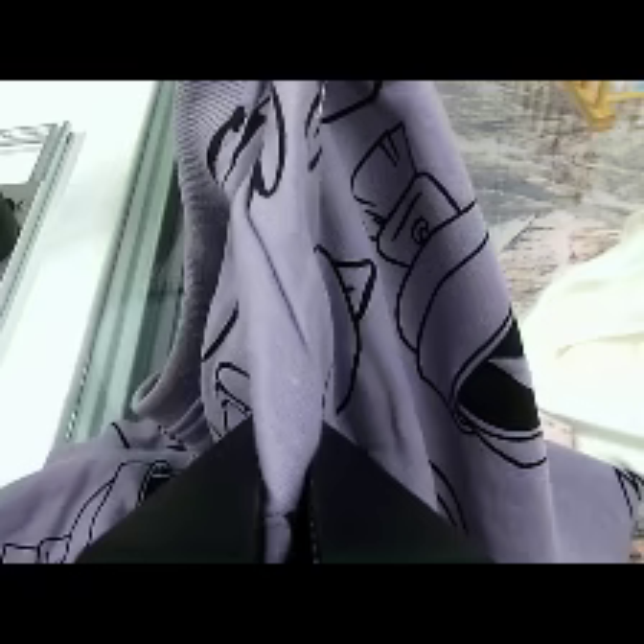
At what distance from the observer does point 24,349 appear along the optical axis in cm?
54.6

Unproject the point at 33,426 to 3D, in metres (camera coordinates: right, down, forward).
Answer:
(-0.183, 0.053, 0.491)

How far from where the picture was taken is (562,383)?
0.445 meters

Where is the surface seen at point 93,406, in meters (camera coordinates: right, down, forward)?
(-0.139, 0.038, 0.496)

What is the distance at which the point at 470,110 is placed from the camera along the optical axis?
26.70 inches

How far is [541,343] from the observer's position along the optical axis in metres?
0.470

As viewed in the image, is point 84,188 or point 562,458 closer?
point 562,458

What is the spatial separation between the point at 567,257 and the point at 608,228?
0.160 ft

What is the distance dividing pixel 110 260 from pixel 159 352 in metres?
0.134

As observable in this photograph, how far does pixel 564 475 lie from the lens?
38.0cm

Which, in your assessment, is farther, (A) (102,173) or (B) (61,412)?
(A) (102,173)

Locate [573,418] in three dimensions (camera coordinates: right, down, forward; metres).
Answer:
(0.190, 0.040, 0.426)

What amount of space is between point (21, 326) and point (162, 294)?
123 mm

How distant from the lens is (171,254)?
1.974 feet

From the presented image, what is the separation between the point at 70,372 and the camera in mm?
522

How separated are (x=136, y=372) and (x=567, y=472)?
0.312 metres

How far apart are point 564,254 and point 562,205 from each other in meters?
0.064

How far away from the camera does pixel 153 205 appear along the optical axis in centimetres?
65.3

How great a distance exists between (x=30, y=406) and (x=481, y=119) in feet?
1.668

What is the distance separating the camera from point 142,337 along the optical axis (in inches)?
21.12
